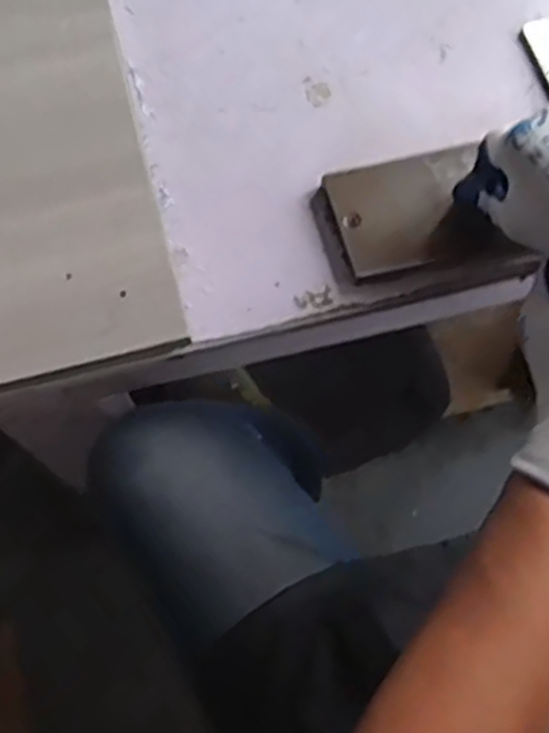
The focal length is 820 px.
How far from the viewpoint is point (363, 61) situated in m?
0.60

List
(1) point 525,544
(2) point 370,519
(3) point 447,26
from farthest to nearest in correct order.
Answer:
1. (2) point 370,519
2. (3) point 447,26
3. (1) point 525,544

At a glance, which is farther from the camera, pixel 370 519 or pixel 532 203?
pixel 370 519

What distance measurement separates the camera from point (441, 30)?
60.9 cm

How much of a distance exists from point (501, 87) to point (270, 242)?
0.21 meters

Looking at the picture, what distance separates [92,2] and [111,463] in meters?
0.35

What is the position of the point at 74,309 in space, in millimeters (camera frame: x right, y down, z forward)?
(-127, -36, 510)

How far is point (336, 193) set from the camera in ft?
1.79

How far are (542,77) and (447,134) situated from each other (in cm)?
9.7

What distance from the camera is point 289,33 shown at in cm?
60.8

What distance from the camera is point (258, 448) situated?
602mm

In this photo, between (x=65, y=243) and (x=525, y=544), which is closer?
(x=525, y=544)

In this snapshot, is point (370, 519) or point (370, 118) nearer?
point (370, 118)

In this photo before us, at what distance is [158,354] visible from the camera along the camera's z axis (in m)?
0.51

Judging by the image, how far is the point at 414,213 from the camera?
547mm

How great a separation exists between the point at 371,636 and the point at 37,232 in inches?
12.86

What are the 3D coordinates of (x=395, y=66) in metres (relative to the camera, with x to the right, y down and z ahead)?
(0.091, -0.224, 0.597)

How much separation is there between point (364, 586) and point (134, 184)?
29.6 cm

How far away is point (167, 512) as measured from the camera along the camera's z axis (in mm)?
536

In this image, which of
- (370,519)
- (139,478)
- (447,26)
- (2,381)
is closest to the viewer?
(2,381)

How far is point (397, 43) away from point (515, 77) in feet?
0.29

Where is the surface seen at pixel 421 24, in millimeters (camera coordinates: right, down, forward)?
(113, -261, 610)

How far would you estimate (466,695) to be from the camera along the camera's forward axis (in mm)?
390
